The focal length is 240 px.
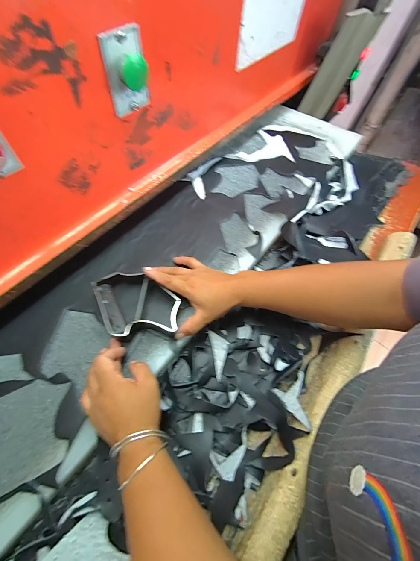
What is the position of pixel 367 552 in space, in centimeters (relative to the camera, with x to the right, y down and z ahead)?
(8.7, 15.1, 14.8)

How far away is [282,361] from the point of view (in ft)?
1.296

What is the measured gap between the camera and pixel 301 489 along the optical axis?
295 millimetres

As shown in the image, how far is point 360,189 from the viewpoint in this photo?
0.612m

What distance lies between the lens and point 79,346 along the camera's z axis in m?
0.371

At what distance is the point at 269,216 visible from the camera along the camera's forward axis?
53.2cm

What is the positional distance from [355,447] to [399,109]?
2.089m

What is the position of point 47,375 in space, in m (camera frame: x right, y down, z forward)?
(-0.240, 0.138, 0.347)

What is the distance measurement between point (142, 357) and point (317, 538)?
27.0 cm

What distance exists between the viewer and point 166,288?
1.292 ft

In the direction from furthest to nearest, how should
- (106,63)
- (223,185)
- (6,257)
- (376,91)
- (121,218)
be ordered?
1. (376,91)
2. (223,185)
3. (121,218)
4. (6,257)
5. (106,63)

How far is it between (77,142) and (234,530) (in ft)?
1.736

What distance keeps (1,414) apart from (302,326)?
0.462 m

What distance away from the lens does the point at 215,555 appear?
0.215m

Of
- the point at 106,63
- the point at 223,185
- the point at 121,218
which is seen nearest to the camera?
the point at 106,63

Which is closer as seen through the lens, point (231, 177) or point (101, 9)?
point (101, 9)

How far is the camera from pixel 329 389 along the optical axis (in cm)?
36.1

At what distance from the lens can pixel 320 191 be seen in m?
0.573

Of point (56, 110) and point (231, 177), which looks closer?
point (56, 110)

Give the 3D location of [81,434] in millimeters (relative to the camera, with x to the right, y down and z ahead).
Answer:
(-172, 202, 320)

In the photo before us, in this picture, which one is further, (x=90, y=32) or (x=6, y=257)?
(x=6, y=257)

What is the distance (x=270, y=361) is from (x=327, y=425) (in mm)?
113

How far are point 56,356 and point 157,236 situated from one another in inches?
10.54
